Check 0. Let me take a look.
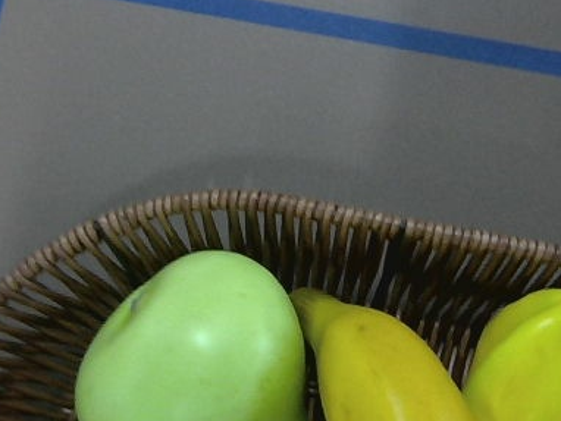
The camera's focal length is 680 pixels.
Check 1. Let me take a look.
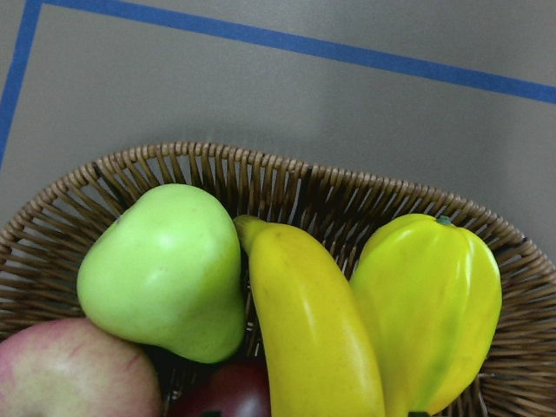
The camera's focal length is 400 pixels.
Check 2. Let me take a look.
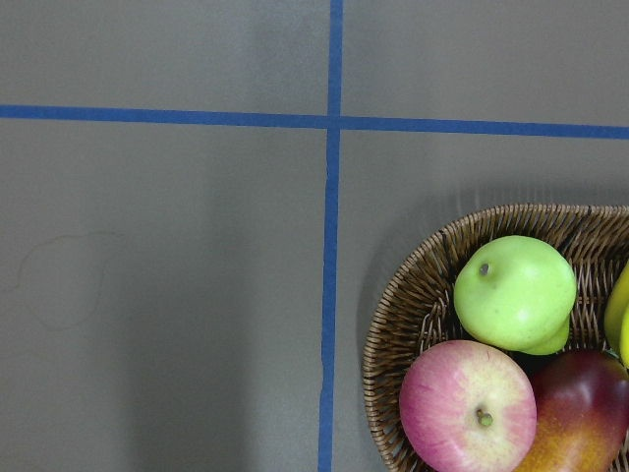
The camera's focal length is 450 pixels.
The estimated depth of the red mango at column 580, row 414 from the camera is 27.8 cm.
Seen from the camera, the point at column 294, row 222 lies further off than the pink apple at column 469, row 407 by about 7.5 cm.
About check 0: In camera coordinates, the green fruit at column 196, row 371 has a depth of 19.6 cm.
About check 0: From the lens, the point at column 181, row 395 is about 19.7 cm away.
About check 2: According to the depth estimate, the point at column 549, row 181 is 35.3 cm from the camera.
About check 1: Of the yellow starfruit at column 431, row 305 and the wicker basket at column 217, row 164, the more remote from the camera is the wicker basket.
